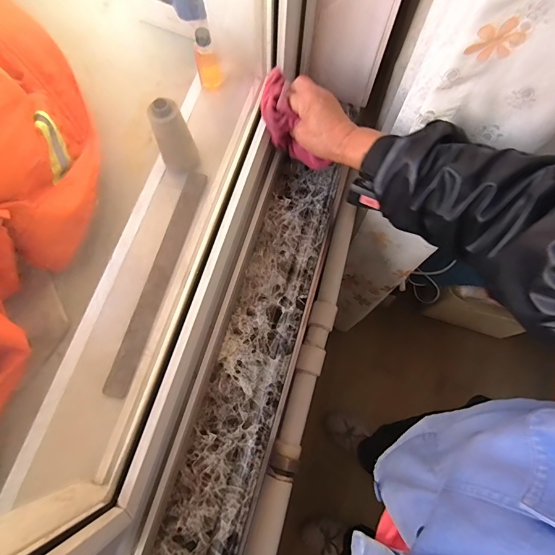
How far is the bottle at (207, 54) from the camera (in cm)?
59.0
